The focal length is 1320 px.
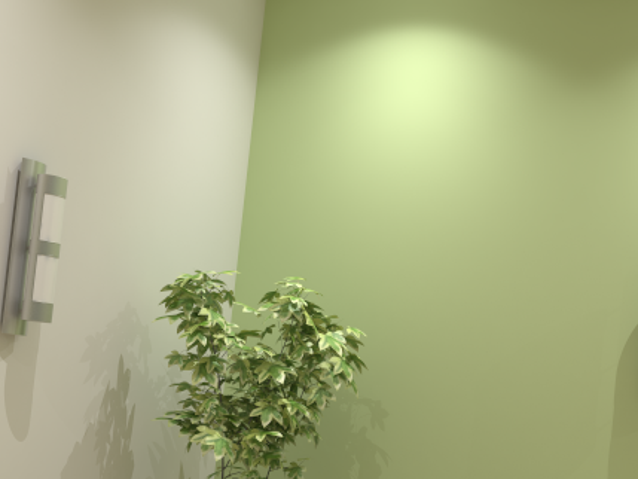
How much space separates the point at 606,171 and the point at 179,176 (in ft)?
5.71

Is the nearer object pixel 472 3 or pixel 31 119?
pixel 31 119

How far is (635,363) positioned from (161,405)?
1927mm

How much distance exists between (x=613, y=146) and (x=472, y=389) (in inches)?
45.7

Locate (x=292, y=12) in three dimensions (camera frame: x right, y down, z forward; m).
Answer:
(-0.11, -1.01, 6.04)

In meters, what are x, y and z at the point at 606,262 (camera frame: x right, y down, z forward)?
(1.17, 0.09, 5.31)

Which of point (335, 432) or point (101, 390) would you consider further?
point (335, 432)

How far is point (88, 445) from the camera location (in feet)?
16.2

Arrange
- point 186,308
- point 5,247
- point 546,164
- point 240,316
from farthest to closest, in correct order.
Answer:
point 240,316 > point 546,164 > point 186,308 > point 5,247

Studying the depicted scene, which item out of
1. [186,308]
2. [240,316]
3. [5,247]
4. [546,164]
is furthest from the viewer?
[240,316]

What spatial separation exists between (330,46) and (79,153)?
153 centimetres

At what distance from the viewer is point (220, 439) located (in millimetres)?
4958

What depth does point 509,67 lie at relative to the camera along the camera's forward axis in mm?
5590

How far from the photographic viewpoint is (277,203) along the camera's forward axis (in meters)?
5.93

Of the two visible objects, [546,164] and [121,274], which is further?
[546,164]

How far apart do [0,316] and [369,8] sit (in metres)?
2.29

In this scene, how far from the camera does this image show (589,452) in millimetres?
5213

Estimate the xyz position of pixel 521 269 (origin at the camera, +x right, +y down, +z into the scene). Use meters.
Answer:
(0.84, 0.13, 5.44)

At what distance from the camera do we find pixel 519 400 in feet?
17.6

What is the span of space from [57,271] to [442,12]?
2.08 meters

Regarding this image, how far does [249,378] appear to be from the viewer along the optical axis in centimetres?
507

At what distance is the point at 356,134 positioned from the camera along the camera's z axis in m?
5.82

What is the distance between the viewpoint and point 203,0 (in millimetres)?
5576
